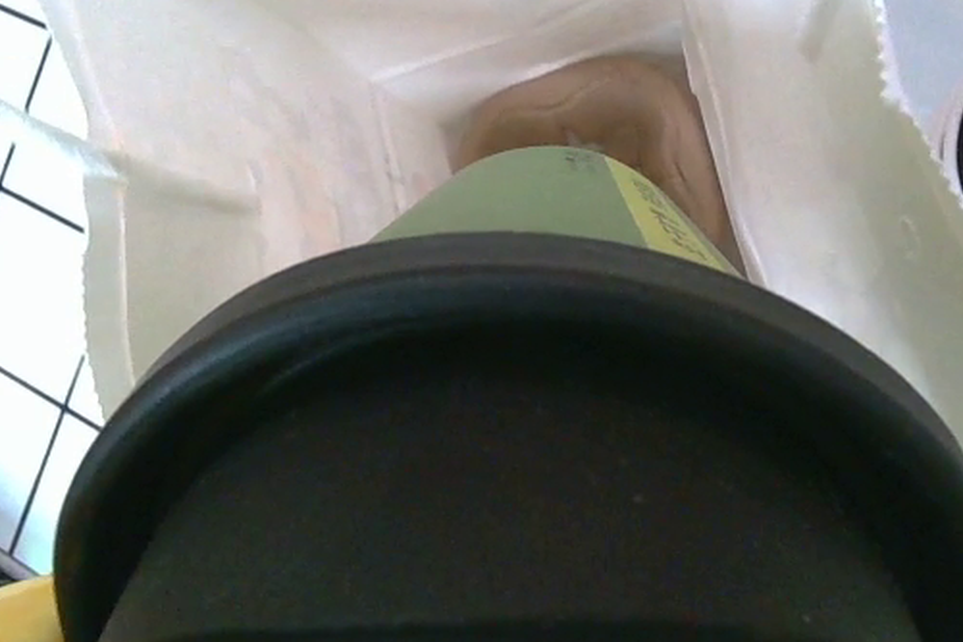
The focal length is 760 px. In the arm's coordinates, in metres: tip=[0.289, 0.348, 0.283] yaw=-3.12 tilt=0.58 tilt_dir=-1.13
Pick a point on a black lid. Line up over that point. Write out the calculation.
Black lid: at (536, 477)
Where the gripper would land: (659, 416)
Offset right in the picture: about 0.013 m (as if seen from straight overhead; perspective puts the point's pixel left of the landing spot)
Offset up in the picture: about 0.022 m (as if seen from straight overhead; perspective puts the point's pixel below the landing spot)
Picture right, in the arm's axes = (cos(yaw), sin(yaw)) = (cos(-3.12), sin(-3.12)) = (-1.000, -0.022)
Picture up, in the arm's axes = (-sin(yaw), cos(yaw)) = (0.022, -1.000)
Move = offset right * picture right + offset up * picture up = 0.013 * (-1.000, -0.022) + 0.022 * (0.022, -1.000) = (-0.013, -0.022) m
Goal = tip + move = (0.289, 0.348) + (-0.013, -0.022) = (0.276, 0.326) m
Distance to move = sqrt((-0.013)^2 + (-0.022)^2) = 0.026 m
Lined up before moving (within 0.02 m)? 0.026 >= 0.02, so no
